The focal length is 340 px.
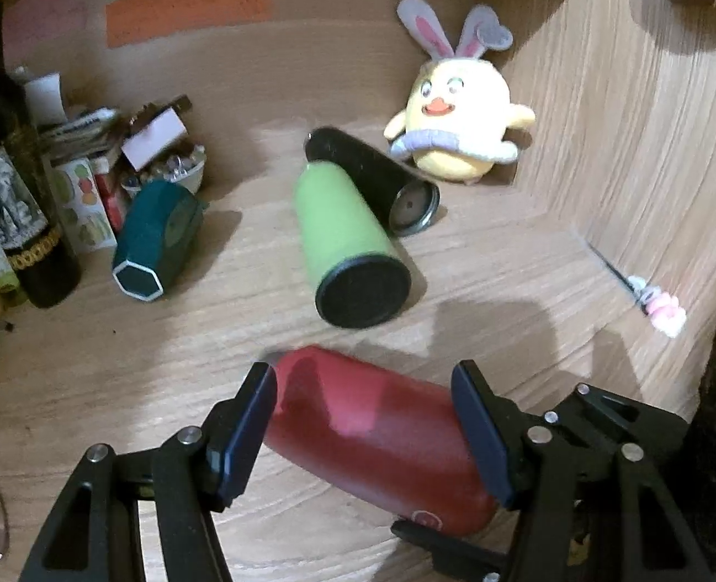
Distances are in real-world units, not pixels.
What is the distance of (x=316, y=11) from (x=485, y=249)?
368mm

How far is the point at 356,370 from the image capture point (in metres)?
0.141

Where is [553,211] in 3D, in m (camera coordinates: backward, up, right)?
(-0.402, 0.108, 0.269)

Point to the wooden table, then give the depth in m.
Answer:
(144, 355), 0.209 m

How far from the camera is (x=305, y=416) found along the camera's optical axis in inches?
5.02

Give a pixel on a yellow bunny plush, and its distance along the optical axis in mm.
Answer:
[458, 118], 366 mm

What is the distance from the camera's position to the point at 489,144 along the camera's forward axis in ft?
1.181

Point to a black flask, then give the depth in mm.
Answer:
(375, 174), 321 mm

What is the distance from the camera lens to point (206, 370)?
0.207m

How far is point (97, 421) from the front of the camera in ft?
0.536

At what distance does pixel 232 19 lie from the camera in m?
0.291

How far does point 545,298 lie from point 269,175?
37.3cm

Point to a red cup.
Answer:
(365, 422)

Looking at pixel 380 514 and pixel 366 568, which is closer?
pixel 366 568

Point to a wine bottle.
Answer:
(17, 185)

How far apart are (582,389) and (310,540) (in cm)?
16.2

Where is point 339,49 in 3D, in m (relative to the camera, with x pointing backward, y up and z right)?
(-0.376, 0.327, -0.027)

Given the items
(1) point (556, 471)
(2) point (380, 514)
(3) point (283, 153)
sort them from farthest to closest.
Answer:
1. (3) point (283, 153)
2. (2) point (380, 514)
3. (1) point (556, 471)

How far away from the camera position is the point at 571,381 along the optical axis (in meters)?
0.212

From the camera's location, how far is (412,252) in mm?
318

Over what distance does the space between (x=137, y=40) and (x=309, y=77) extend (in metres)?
0.241

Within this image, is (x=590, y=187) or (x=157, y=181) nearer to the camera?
(x=157, y=181)

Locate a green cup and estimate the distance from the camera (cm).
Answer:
[348, 245], 21.4 cm
